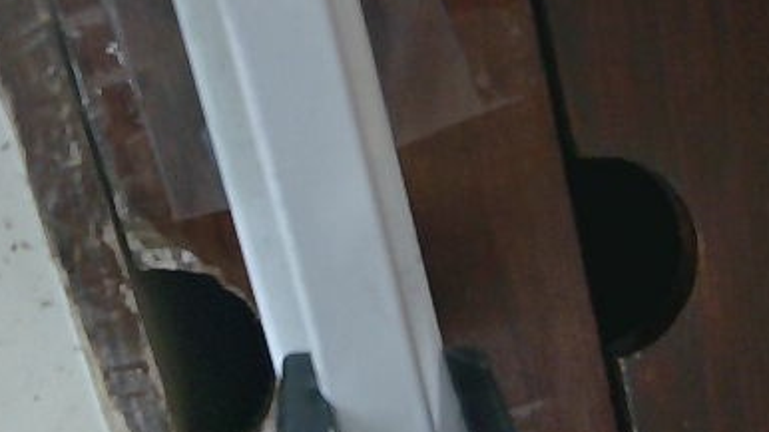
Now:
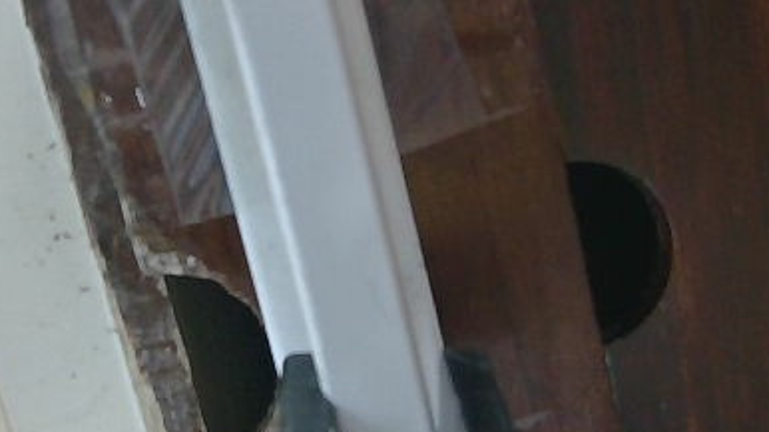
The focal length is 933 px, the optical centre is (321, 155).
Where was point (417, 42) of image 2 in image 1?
[412, 26]
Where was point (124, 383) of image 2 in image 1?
[92, 406]
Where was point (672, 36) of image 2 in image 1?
[699, 16]
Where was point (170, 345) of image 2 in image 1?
[141, 366]
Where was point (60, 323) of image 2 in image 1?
[21, 341]
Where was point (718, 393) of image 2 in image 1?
[746, 408]
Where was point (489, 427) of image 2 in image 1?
on the gripper
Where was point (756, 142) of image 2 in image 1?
out of view
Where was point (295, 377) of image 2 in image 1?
on the gripper
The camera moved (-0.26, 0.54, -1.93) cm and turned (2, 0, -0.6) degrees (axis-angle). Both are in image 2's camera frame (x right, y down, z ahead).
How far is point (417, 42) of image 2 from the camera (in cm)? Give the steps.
In image 1: (412, 26)
Lens distortion: small
With the camera's turn undone = (412, 26) rotated by (-2, 0, 0.6) degrees = (413, 60)
Parallax in y = 60 - 42 = 18 px
Pixels from centre = 60 - 155 = -95 px
Depth = (focal length · move down - pixels from centre · move ahead) / parallax = (933 · 0.54 - (-95) · (-1.93)) / 18 = (503.82 - 183.35) / 18 = 320.47 / 18 = 17.8 cm
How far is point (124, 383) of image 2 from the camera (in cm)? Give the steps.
In image 1: (92, 406)
Lens distortion: small
With the camera's turn undone = (92, 406) rotated by (-2, 0, 0.6) degrees = (87, 439)
Parallax in y = 439 - 383 = 56 px
Pixels from centre = 439 - 155 = 284 px
Depth = (focal length · move down - pixels from centre · move ahead) / parallax = (933 · 0.54 - 284 · (-1.93)) / 56 = (503.82 - (-548.12)) / 56 = 1051.94 / 56 = 18.8 cm
